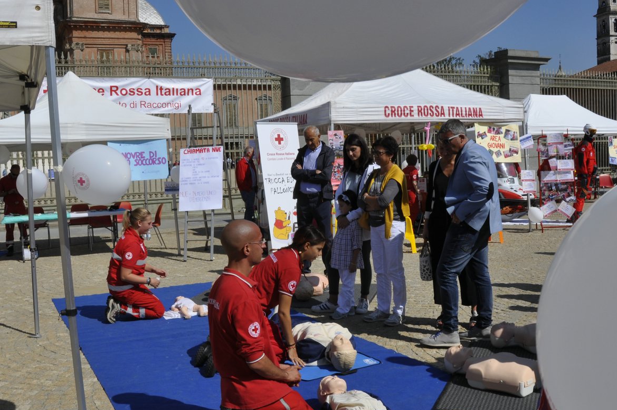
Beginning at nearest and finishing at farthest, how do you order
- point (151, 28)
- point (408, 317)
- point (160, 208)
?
point (408, 317)
point (160, 208)
point (151, 28)

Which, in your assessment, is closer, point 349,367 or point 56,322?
point 349,367

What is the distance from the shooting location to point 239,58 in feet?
3.80

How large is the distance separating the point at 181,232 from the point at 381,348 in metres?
9.51

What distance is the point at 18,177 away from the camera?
35.6 feet

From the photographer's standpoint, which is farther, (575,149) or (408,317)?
(575,149)

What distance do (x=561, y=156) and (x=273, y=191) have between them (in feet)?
19.1

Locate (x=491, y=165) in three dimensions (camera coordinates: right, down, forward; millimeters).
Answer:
(1451, -313, 4950)

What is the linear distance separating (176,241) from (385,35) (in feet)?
40.7

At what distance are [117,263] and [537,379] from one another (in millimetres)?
4344

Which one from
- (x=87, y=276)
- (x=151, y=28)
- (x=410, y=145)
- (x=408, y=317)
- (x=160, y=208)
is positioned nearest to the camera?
(x=408, y=317)

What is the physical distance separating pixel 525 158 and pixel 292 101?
19.5ft

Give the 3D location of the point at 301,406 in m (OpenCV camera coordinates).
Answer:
(-0.04, 1.11, 3.47)

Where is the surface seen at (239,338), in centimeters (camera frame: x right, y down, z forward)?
(-35, 69, 324)

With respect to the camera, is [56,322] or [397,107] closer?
[56,322]

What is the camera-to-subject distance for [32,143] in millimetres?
10968

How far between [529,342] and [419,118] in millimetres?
6123

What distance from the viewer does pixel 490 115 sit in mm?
11119

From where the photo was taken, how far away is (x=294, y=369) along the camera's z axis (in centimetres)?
353

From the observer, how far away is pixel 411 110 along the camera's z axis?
10.4m

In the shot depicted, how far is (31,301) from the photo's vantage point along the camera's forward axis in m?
7.86

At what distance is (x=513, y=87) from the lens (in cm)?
1725

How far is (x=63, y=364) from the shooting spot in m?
5.22
